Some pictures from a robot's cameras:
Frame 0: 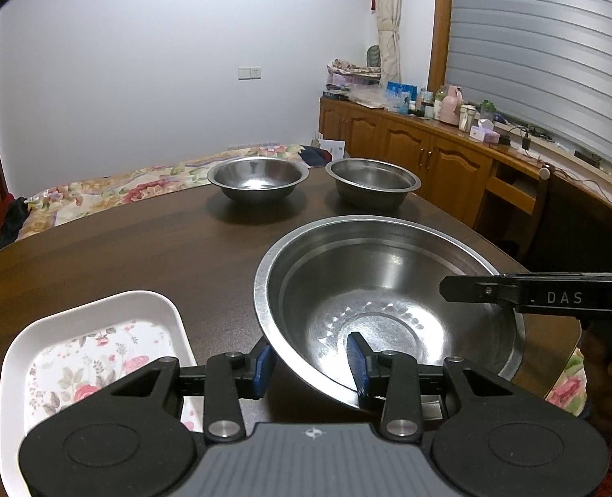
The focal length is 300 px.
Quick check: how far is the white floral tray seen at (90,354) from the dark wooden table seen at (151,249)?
about 15.0 centimeters
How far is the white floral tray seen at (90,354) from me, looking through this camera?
about 15.7 centimeters
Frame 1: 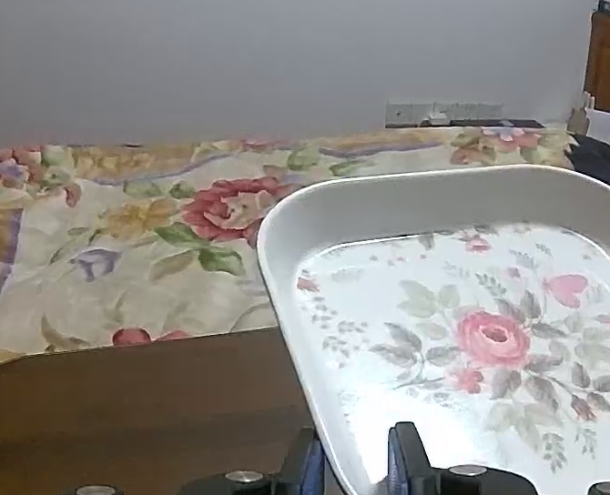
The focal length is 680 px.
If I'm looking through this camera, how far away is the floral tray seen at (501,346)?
about 20.3 centimeters
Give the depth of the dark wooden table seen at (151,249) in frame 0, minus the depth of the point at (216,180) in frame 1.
-101.4 centimeters
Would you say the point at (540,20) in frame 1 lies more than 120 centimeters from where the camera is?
yes
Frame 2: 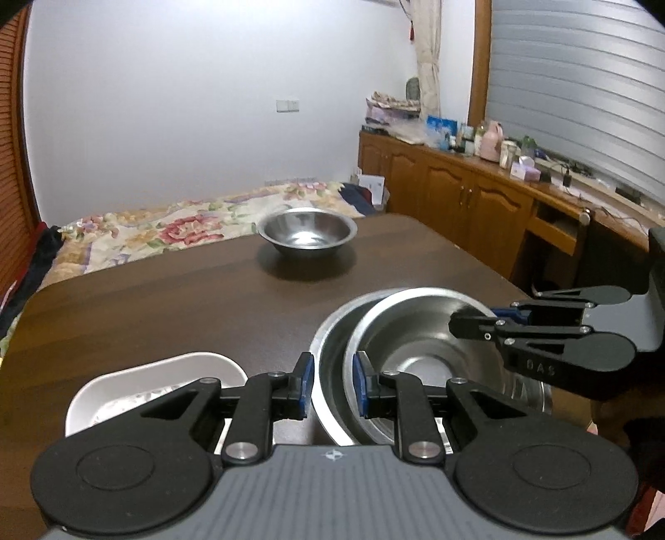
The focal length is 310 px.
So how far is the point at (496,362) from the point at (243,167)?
about 212.1 centimeters
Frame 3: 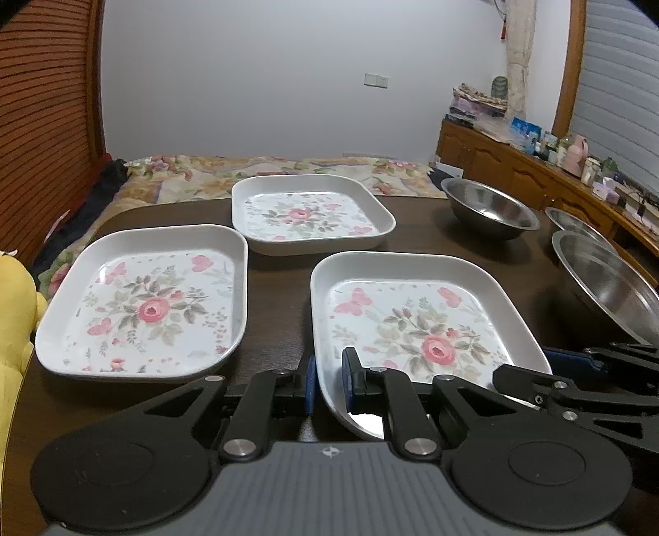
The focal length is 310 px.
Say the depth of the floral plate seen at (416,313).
about 19.8 centimeters
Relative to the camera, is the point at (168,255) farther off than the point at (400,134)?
no
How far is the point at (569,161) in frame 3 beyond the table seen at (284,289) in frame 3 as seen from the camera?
about 98.0 centimeters
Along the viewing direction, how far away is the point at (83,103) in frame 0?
about 138.4 centimeters
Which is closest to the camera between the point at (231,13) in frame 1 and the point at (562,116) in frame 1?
the point at (231,13) in frame 1
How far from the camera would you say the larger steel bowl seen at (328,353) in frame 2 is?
about 19.2 centimeters
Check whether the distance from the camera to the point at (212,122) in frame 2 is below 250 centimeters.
yes
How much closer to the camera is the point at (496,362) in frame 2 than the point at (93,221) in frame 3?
45.7 centimeters
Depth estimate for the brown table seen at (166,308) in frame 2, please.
about 30.5 centimeters
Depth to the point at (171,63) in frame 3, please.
about 132.0 centimeters
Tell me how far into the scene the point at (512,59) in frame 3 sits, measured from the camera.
about 138.6 centimeters
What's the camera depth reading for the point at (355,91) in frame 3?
about 174.3 centimeters
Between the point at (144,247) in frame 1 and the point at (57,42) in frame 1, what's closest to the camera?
the point at (144,247) in frame 1
